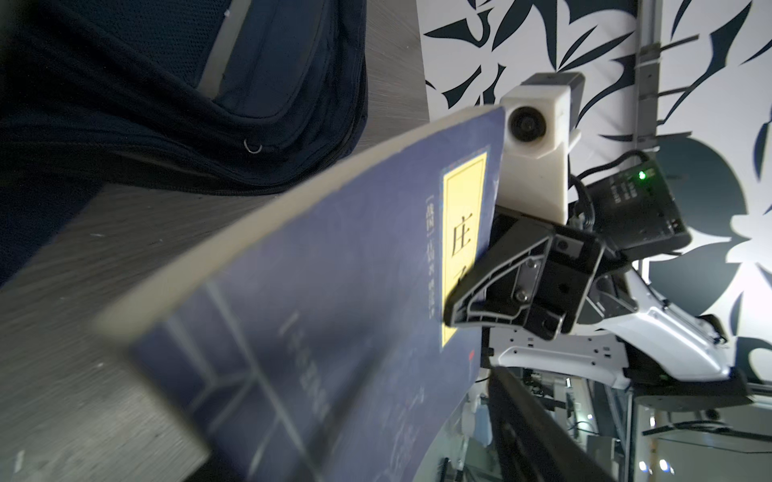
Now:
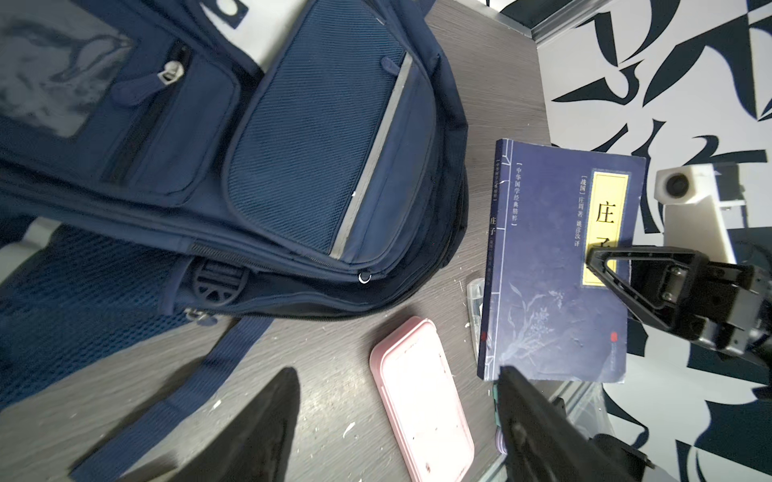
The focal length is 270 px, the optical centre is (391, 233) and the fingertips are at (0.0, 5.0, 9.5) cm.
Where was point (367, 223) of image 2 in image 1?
[251, 64]
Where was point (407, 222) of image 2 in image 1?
[306, 84]
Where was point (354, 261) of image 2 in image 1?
[236, 110]
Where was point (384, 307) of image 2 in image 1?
[280, 187]
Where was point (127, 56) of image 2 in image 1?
out of view
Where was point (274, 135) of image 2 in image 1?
out of view
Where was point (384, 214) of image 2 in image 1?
[274, 59]
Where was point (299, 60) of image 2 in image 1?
out of view
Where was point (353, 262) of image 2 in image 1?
[235, 111]
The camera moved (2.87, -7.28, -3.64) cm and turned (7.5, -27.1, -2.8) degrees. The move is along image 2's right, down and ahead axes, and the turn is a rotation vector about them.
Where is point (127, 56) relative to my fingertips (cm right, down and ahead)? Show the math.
Match in image 1: out of view, so can't triangulate
Estimated depth ≈ 17.6 cm
Right of the camera ≈ -17.3 cm
Down from the camera ≈ -10.8 cm
Offset = (right, down, depth) - fingertips = (-17.3, -10.8, 17.6) - (0.0, 5.0, 9.5) = (-17.3, -15.8, 8.1) cm
Would closing now pinch that exact spot? no
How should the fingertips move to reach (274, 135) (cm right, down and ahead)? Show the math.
Match in image 1: out of view, so can't triangulate
Estimated depth ≈ 21.3 cm
Right of the camera ≈ -9.3 cm
Down from the camera ≈ -7.2 cm
Offset = (right, down, depth) - fingertips = (-9.3, -7.2, 21.3) - (0.0, 5.0, 9.5) = (-9.3, -12.2, 11.8) cm
Would closing now pinch that exact spot? no
